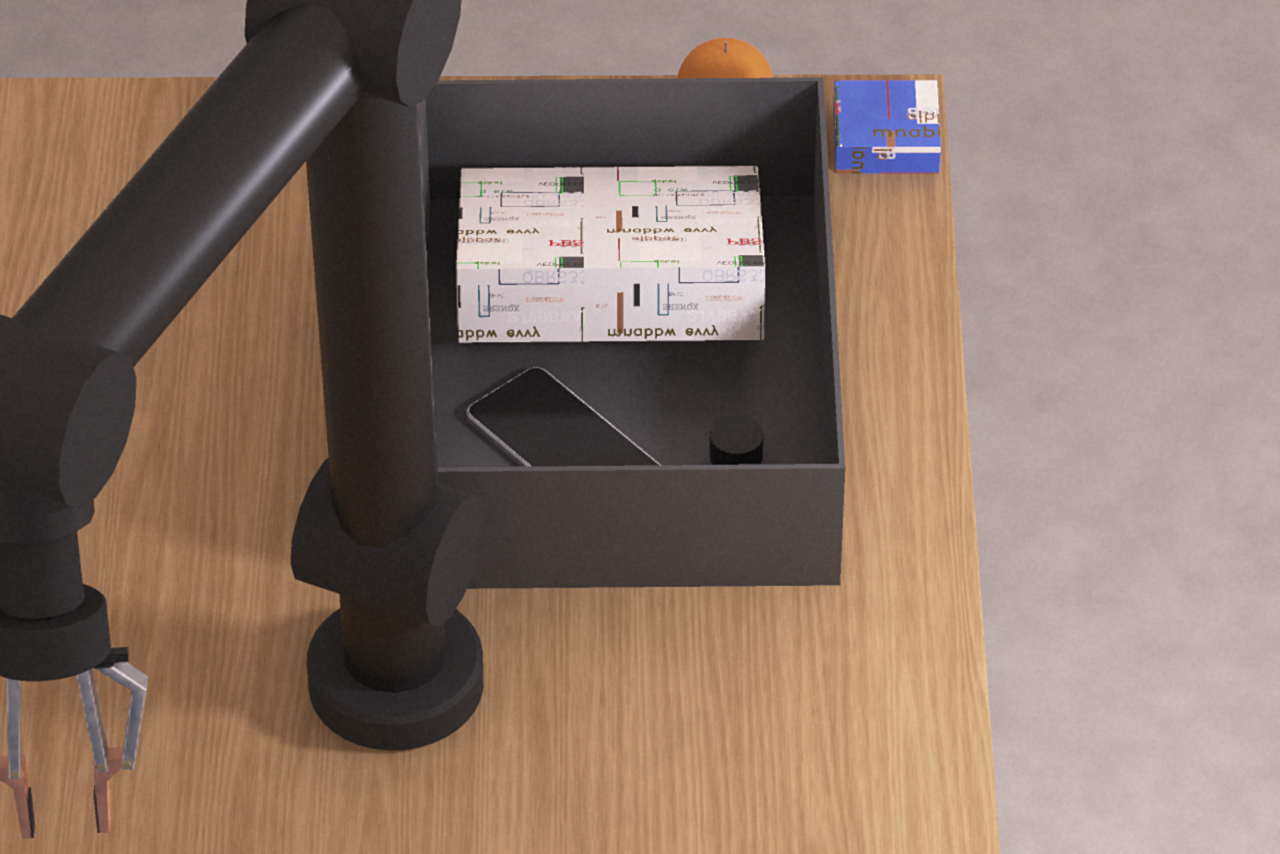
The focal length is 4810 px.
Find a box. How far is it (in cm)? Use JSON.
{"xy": [886, 127], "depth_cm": 366.8}
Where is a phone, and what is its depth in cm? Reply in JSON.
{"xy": [550, 426], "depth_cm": 347.4}
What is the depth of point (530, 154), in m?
3.619
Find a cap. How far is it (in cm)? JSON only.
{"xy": [736, 441], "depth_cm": 344.3}
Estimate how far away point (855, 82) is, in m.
3.703
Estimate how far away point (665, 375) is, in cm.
352.1
